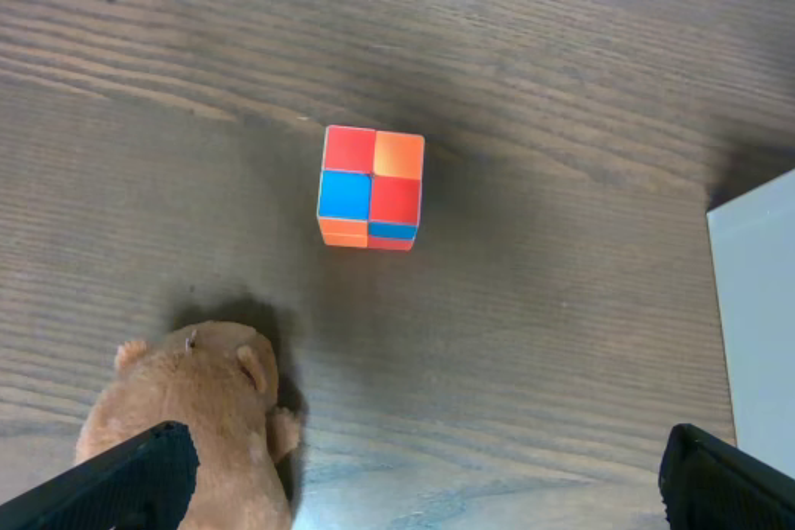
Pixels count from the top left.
Input: From the wrist camera view, how far is the brown furry plush toy from the fingertips?
A. 0.132 m B. 0.064 m
Output: A
Input: Is the gap between the fingertips and the cube at (367,207) smaller than 0.4 m?
A. Yes B. No
Output: A
